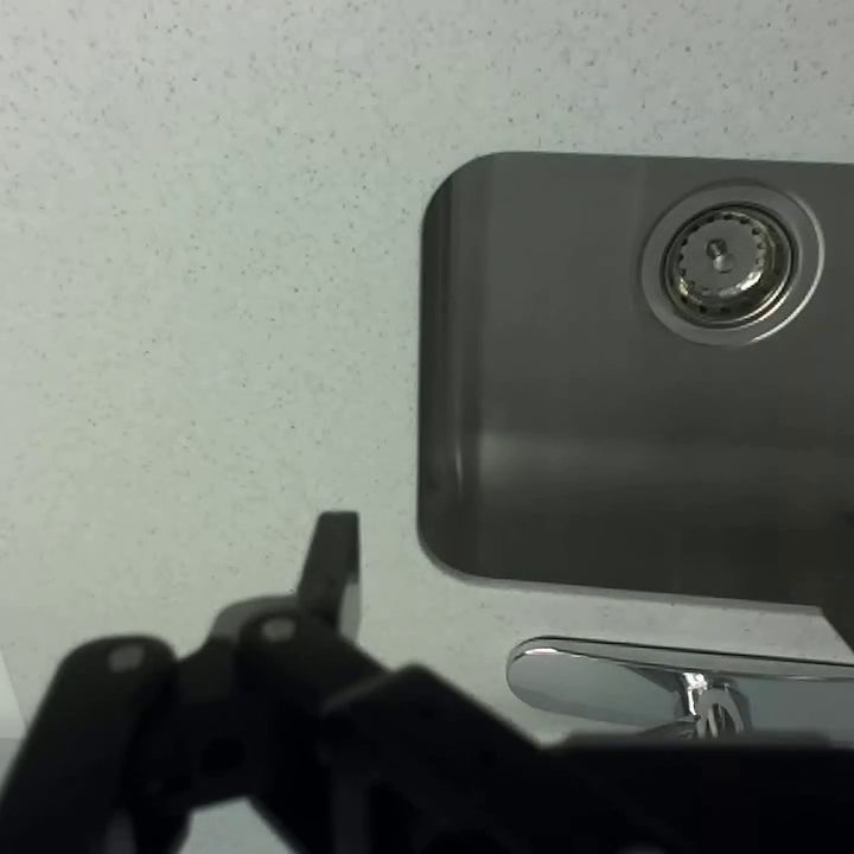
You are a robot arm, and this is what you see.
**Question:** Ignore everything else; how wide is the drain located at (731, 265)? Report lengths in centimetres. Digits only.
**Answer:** 11.7

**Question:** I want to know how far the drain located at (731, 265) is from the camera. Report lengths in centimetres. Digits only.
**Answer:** 58.9

